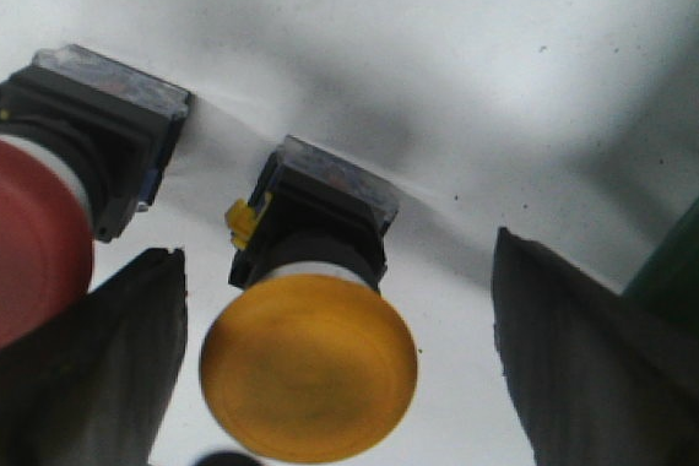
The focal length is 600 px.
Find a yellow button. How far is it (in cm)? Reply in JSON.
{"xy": [308, 357], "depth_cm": 10.2}
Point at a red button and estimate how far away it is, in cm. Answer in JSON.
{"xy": [17, 239], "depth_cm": 9.3}
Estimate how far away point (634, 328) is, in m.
0.08
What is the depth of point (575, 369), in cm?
9.1
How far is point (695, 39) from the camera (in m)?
0.16
